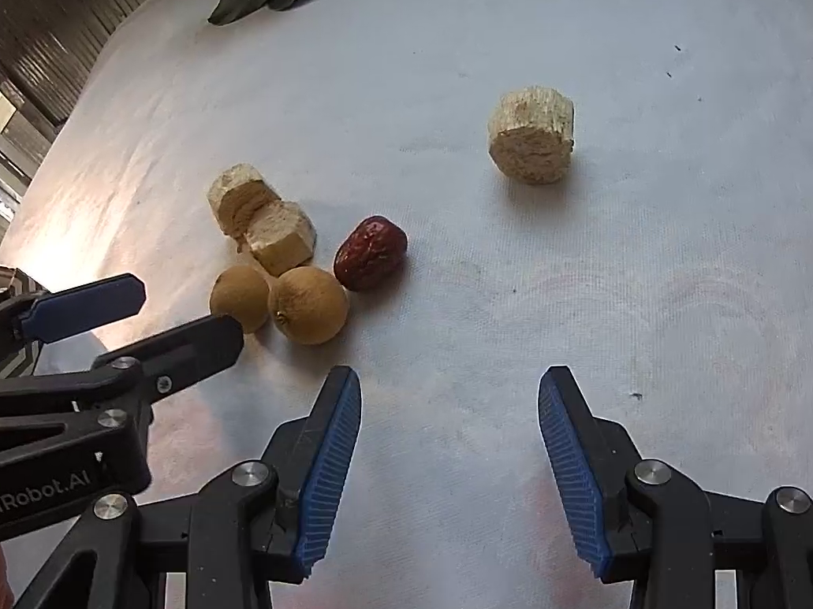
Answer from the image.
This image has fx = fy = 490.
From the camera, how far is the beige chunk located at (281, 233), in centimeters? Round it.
17 centimeters
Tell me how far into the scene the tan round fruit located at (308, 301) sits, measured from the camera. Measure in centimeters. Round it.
15 centimeters
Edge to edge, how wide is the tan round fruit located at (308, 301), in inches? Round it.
1 inch
